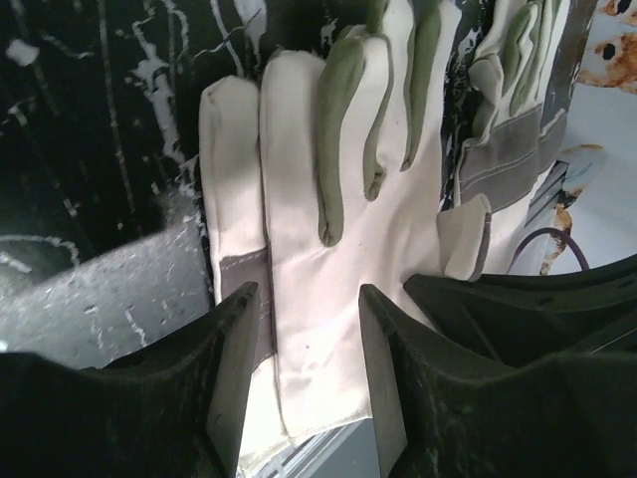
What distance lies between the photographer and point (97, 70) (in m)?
0.122

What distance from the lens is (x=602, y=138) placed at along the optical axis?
1.657 ft

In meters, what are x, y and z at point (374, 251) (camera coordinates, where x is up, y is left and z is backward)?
(-0.005, -0.036, -0.223)

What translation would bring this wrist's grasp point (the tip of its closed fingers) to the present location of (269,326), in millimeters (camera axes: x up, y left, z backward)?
(-26, 21, -58)

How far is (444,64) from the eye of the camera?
0.192 m

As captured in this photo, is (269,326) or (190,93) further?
(269,326)

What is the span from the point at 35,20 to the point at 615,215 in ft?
2.153

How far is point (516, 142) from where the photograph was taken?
33.1cm

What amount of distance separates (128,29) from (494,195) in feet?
1.013

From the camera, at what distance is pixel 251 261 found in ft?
0.602

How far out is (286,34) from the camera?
164 mm

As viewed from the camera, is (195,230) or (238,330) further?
(195,230)

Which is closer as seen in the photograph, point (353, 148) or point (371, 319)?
point (371, 319)

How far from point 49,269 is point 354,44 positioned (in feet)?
0.438

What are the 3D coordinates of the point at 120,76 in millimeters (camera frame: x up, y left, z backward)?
(55, 63, -128)

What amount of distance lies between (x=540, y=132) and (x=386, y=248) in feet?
0.795

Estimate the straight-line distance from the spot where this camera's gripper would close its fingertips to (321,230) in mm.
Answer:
34

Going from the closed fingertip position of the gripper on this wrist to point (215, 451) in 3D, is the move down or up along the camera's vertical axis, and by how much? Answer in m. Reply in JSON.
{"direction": "down", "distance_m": 0.028}

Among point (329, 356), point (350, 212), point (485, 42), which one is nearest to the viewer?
point (350, 212)

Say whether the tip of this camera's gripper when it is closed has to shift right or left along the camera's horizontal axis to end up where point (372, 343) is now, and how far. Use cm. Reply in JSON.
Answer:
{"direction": "right", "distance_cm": 2.0}

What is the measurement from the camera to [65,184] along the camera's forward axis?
0.422 feet

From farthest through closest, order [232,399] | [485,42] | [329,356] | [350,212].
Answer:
[485,42]
[329,356]
[350,212]
[232,399]

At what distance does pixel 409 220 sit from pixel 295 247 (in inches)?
3.29

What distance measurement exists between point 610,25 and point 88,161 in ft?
1.884

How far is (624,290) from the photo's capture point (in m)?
0.162

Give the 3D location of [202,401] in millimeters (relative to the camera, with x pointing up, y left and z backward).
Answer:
(-32, 22, -77)

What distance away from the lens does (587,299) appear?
6.81 inches
